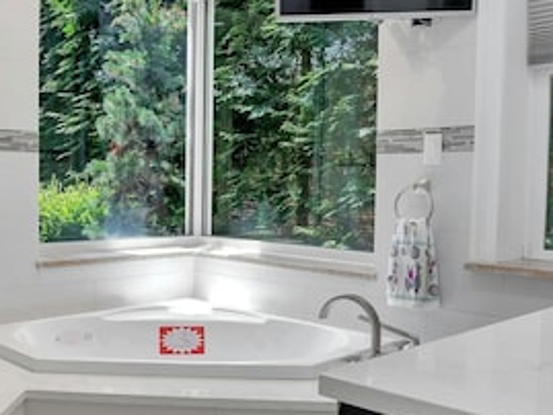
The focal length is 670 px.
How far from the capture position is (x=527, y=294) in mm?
2545

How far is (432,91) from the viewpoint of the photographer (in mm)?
2740

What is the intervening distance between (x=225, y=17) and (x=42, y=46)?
3.75ft

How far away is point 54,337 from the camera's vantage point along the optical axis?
2.89 metres

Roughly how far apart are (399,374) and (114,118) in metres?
2.87

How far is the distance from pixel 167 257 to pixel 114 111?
2.71 feet

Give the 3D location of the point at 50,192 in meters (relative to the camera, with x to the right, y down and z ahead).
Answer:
(-1.10, -0.08, 3.15)

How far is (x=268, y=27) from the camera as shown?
3588mm

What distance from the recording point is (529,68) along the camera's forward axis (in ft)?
8.85

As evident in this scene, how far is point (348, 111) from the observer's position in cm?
327

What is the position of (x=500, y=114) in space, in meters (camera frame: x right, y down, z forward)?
(0.81, -0.35, 2.61)

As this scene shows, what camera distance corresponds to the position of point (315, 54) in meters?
3.39

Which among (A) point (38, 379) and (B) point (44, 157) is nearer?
(A) point (38, 379)

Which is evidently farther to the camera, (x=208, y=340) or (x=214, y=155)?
(x=214, y=155)

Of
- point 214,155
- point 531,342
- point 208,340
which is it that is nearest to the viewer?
point 531,342

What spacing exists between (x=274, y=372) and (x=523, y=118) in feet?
4.41

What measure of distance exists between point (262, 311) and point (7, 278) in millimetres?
1236

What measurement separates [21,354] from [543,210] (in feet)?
6.58

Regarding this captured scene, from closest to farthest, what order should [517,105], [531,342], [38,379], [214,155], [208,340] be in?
1. [531,342]
2. [38,379]
3. [517,105]
4. [208,340]
5. [214,155]

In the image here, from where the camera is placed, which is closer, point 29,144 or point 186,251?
point 29,144

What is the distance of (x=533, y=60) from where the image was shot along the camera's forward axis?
2.68m

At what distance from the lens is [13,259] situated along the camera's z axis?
9.51ft

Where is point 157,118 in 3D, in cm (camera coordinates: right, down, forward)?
(-68, -50, 370)
